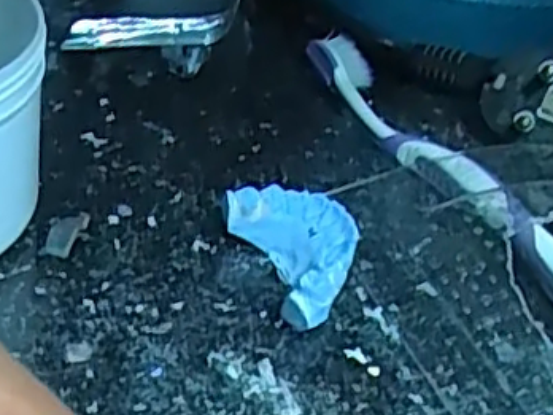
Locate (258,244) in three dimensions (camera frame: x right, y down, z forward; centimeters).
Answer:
(-0.6, 1.1, 27.3)

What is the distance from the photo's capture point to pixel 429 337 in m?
0.26

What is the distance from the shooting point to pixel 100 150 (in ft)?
0.99

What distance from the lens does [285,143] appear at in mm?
327

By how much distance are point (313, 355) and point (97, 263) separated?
67 millimetres

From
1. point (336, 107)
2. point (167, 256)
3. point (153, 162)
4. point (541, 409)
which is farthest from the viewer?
point (336, 107)

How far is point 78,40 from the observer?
358 mm

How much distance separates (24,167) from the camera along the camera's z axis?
24.4 cm

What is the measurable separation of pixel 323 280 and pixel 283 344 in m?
0.02

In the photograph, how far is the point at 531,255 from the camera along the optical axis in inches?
11.10

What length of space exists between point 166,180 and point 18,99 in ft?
0.27

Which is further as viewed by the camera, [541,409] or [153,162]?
[153,162]

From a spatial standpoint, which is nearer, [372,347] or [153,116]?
[372,347]

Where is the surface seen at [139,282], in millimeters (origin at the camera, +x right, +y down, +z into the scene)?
(-39, 21, 254)

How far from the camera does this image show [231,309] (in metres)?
0.25

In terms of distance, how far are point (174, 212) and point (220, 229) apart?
0.055 feet

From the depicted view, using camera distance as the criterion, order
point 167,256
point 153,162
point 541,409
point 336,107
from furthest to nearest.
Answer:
1. point 336,107
2. point 153,162
3. point 167,256
4. point 541,409

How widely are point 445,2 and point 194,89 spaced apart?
11.2 centimetres

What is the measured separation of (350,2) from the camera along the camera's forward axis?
38.8 cm

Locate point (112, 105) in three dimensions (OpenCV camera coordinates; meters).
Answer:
(-0.060, -0.037, 0.326)

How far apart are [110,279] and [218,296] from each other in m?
0.03

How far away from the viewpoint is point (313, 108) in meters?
0.34
